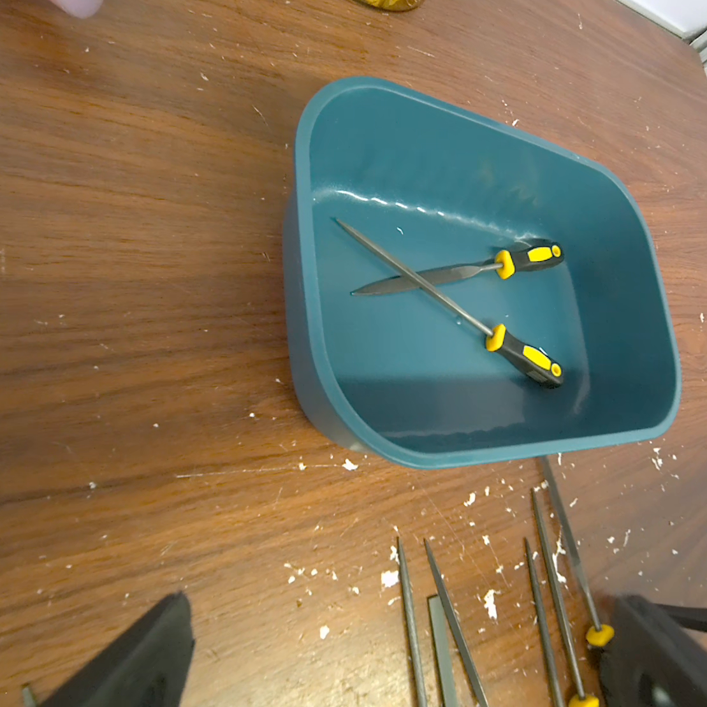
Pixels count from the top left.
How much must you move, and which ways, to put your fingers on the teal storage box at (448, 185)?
3.2 centimeters to the right, 5.9 centimeters up, 21.6 centimeters forward
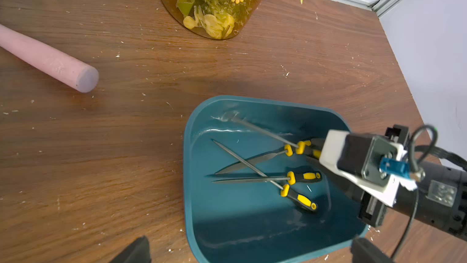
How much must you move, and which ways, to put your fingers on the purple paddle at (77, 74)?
15.7 centimeters to the left, 4.2 centimeters up, 12.6 centimeters forward
